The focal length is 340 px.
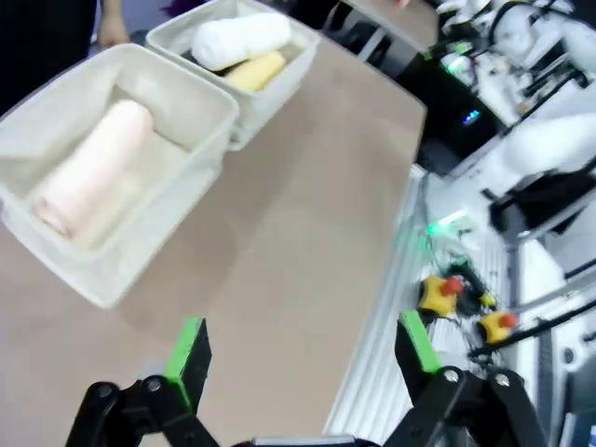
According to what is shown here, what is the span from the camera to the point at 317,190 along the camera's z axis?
561mm

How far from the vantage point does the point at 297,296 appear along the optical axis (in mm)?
463

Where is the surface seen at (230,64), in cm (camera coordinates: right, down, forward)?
(-10.6, -26.5, 49.3)

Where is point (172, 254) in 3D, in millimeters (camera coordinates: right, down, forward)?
(-160, 33, 418)

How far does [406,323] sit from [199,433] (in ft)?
0.281

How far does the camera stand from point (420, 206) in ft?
2.965

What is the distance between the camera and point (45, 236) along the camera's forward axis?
0.239 meters

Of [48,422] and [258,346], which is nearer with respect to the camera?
[48,422]

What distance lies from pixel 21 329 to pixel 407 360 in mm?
410

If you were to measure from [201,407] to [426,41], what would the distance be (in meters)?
1.968

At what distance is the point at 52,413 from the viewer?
264 millimetres

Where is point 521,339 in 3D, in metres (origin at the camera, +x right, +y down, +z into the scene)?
(0.463, 0.227, 0.561)

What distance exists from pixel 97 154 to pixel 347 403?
0.577 meters

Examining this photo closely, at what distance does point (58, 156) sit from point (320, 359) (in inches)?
18.02

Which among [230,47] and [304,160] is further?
[304,160]

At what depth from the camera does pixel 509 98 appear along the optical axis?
5.896 feet

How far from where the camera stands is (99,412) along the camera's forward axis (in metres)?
0.075

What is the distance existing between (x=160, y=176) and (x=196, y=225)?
0.093 metres

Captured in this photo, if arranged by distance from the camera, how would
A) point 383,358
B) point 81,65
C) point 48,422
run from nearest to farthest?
point 48,422 → point 81,65 → point 383,358

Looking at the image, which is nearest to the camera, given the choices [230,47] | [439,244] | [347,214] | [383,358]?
[230,47]

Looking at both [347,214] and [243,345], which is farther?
[347,214]

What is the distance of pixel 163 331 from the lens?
36.9 cm

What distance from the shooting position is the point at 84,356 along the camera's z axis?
0.314 meters
